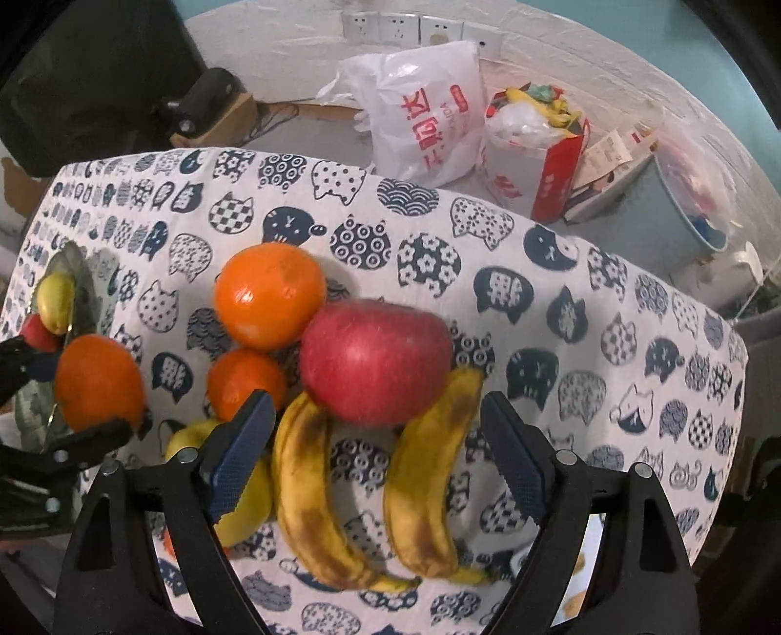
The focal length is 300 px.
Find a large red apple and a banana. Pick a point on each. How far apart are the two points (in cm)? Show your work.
Large red apple: at (375, 362), depth ≈ 12.1 cm
Banana: at (316, 539), depth ≈ 13.1 cm
Difference across the image ≈ 11.0 cm
Depth difference = 13.1 - 12.1 = 1.0 cm
Straight-line distance = √(difference across the image² + depth difference²) = √(11.0² + 1.0²) = 11.0 cm
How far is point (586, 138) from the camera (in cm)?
36.6
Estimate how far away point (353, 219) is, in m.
0.19
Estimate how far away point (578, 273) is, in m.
0.17
